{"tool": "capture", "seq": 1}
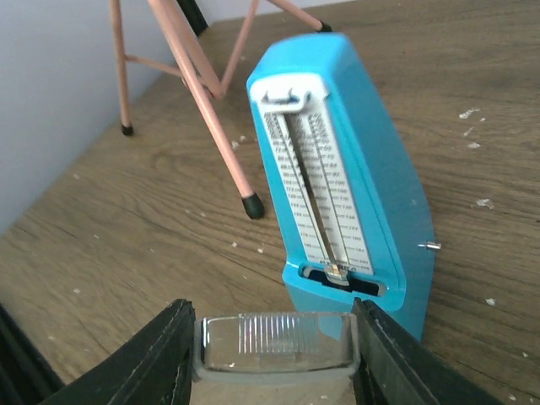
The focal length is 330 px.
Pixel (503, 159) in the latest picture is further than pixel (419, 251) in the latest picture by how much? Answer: ~7.4 centimetres.
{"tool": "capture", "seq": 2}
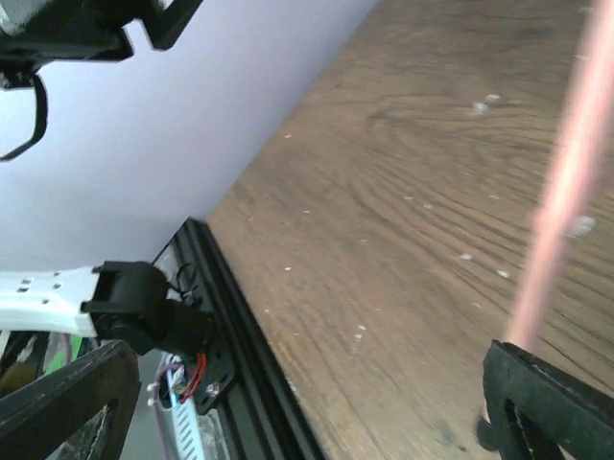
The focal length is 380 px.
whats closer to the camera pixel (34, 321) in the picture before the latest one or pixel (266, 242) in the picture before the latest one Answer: Pixel (266, 242) in the picture before the latest one.
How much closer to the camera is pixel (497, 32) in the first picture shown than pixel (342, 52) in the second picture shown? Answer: 24.4 centimetres.
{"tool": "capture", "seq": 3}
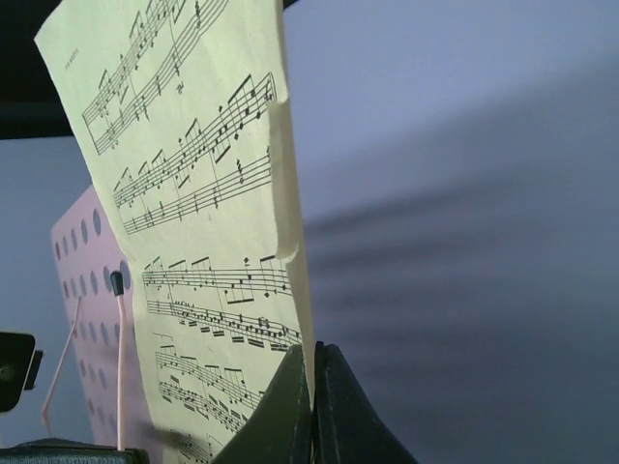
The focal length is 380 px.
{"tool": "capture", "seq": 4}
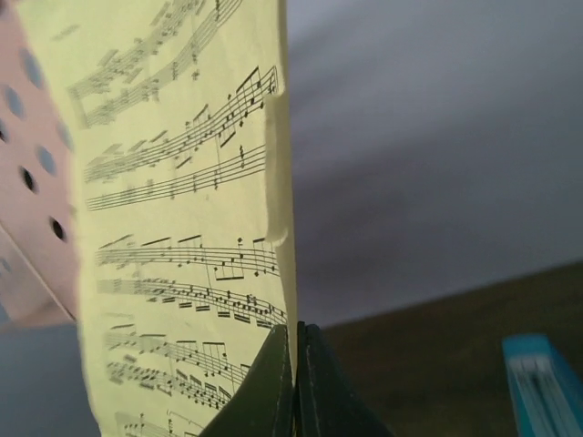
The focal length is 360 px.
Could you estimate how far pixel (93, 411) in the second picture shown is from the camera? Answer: ~7.5 centimetres.
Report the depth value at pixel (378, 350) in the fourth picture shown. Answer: ~70.9 centimetres.
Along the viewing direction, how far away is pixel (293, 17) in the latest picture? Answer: ~59.7 centimetres.
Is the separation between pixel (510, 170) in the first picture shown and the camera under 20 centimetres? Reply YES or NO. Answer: NO.
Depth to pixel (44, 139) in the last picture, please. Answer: ~23.9 centimetres.
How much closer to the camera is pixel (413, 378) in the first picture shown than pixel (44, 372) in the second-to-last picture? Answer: 59.4 centimetres.
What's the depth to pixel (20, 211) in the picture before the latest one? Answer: ~69.6 centimetres.
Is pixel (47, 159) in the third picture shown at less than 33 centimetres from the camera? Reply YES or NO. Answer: NO.
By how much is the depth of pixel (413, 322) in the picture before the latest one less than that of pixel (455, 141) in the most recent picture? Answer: 42.8 centimetres.
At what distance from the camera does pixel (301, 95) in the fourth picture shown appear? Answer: ~65.0 centimetres.
